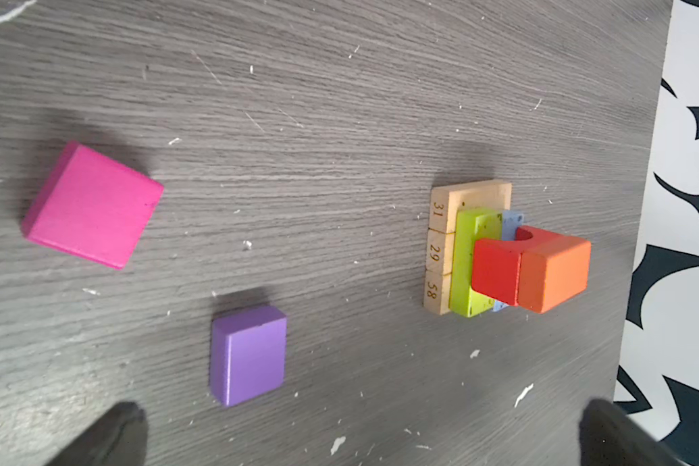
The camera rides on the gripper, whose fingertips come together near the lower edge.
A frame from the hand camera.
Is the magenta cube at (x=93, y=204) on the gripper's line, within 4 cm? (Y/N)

N.

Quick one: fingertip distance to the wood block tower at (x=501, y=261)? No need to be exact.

~18 cm.

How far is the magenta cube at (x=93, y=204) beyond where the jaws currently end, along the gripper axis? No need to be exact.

~6 cm.

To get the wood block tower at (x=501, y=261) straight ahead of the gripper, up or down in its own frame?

Down.

